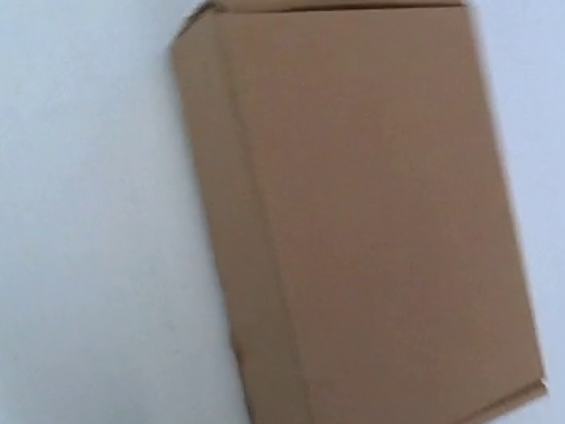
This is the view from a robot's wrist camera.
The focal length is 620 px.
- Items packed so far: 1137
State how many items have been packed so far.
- 1137 items
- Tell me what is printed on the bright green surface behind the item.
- The surface behind the item is pale bluish-white, not bright green, and no print is visible on it.
- What distance is pixel (309,287) from the camera at (inches)? No need to be exact. Reply in plain English.
- Pixel (309,287) sits 7 inches from the camera.
- Need depth of the paper box near (361,214) from the camera. Report lengths in inches. No need to be exact. Reply in plain English.
- Measured from the camera, the paper box near (361,214) is 8 inches away.
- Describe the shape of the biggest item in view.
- Rectangular, with straight edges
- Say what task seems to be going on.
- Possibly handling a box
